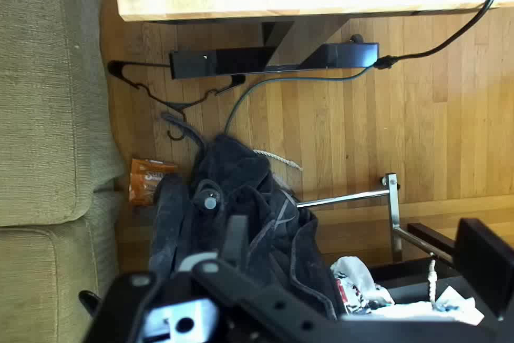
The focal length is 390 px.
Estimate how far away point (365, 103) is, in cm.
129.2
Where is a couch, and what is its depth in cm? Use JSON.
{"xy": [30, 163], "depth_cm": 72.7}
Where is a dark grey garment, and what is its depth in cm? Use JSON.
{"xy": [280, 262], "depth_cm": 93.4}
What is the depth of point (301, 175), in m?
1.29
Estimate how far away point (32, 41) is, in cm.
70.6
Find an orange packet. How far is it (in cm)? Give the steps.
Pixel: (150, 170)
Edge pixels: (150, 205), (154, 160)
Size in pixels = √((154 − 150)² + (205 − 160)²) = 45 px
Actual size ≈ 14.2 cm
Distance from the camera = focal length × actual size / size in pixels = 390 × 14.2 / 45 = 123.1 cm
